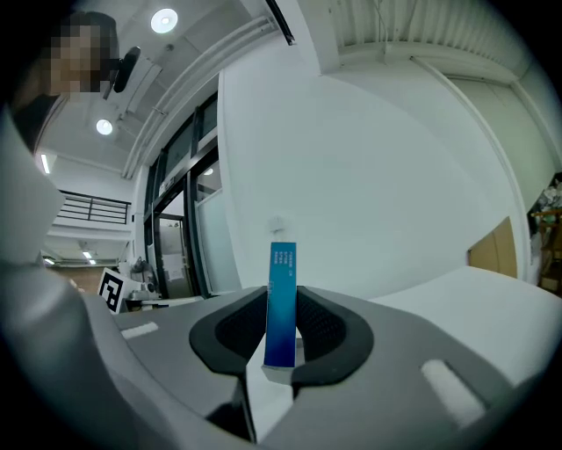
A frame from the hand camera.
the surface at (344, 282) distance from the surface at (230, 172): 1118mm.
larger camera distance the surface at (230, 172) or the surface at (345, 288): The surface at (230, 172).
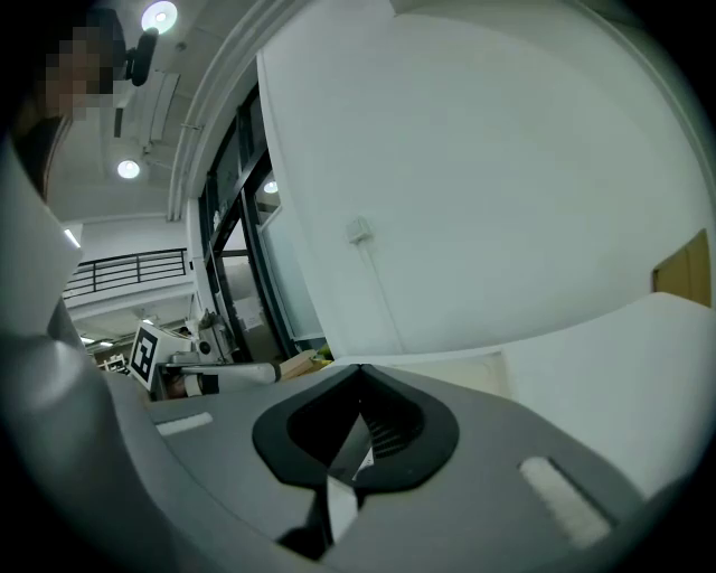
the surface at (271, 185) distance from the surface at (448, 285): 1940mm.
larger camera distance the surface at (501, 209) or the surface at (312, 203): The surface at (312, 203).
